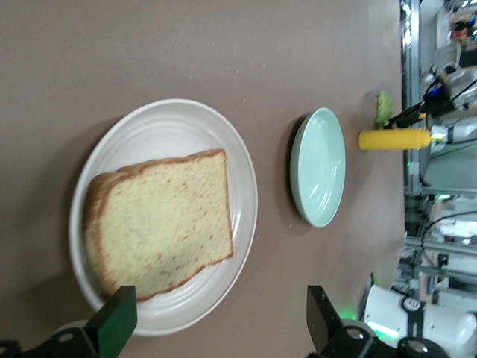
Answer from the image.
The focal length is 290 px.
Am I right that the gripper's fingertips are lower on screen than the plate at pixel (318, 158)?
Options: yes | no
yes
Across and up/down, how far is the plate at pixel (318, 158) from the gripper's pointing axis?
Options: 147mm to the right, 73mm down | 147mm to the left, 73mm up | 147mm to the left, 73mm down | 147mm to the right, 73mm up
147mm to the right, 73mm up
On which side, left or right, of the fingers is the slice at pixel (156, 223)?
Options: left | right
left
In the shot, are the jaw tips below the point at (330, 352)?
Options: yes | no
no
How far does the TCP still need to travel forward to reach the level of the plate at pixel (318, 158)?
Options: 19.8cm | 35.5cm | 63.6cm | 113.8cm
35.5cm
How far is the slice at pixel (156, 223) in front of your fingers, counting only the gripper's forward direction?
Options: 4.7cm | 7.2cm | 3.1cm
7.2cm
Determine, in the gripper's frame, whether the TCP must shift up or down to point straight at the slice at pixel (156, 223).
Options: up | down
up
